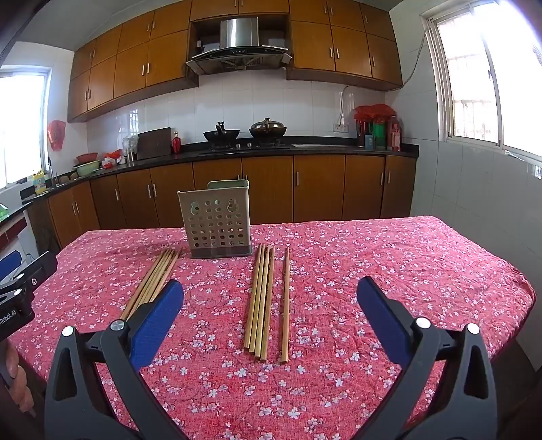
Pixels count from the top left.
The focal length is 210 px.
Prompt: I need the width of the beige perforated utensil holder located at [215, 213]. (Unit: metres)
Response: 0.131

Prompt: In three-dimensional space, how far apart are the chopstick located at [287, 263] and the beige perforated utensil holder located at [215, 213]? (Unit: metres)
Response: 0.165

Prompt: I'd like the distance from the camera to the beige perforated utensil holder located at [215, 213]. (Unit: metres)
Response: 0.386

Prompt: i need the depth for the chopstick located at [287, 263]
(Unit: metres)
Response: 0.392

